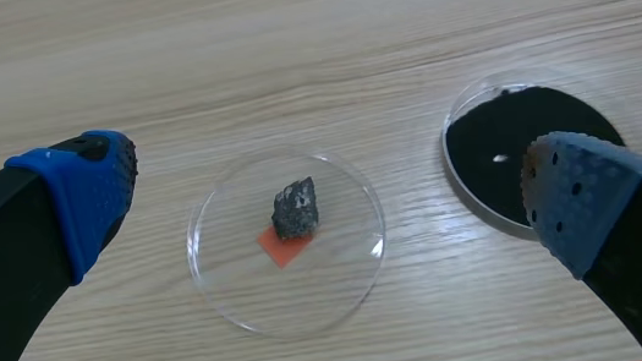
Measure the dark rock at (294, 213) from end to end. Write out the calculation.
Actual size: about 2.4 cm
Opposite edges: (290, 185), (298, 236)
Size in pixels = sqrt((298 - 290)^2 + (236 - 185)^2) = 52 px
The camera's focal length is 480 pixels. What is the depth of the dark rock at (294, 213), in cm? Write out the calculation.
Depth = focal length * actual size / size in pixels = 480 * 2.4 / 52 = 22.2 cm
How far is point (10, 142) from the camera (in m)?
0.279
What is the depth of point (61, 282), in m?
0.091
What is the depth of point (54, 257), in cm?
8.8
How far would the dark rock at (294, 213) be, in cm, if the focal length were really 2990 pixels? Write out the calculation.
Depth = focal length * actual size / size in pixels = 2990 * 2.4 / 52 = 138.0 cm
